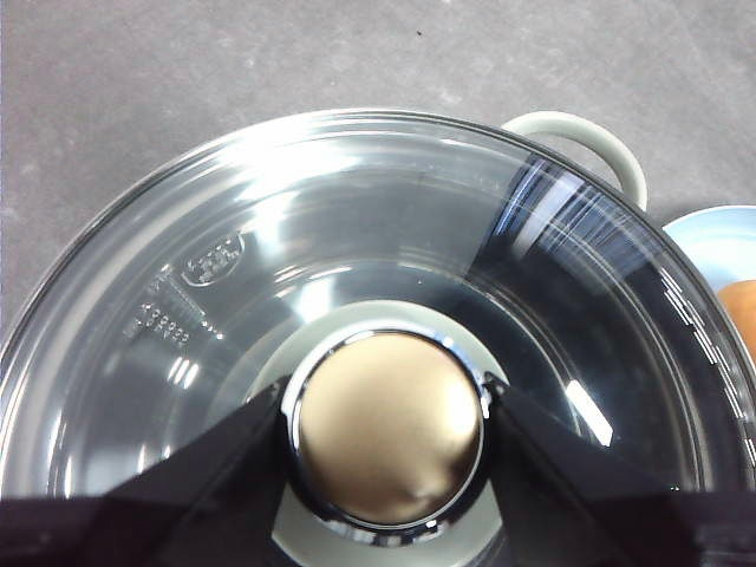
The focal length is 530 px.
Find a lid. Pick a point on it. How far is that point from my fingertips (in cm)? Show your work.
Where the fingertips would meet: at (386, 392), depth: about 13.3 cm
Lid: at (305, 227), depth: about 21.2 cm
Forward = object depth - fingertip depth = 21.2 - 13.3 = 7.9 cm
Right of the fingertips: about -3.2 cm
Down from the fingertips: about -4.9 cm
Total distance = sqrt(forward^2 + right^2 + down^2) = sqrt(7.9^2 + (-3.2)^2 + (-4.9)^2) = 9.8 cm
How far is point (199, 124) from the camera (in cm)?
36.1
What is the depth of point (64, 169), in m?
0.347
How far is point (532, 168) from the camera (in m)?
0.209
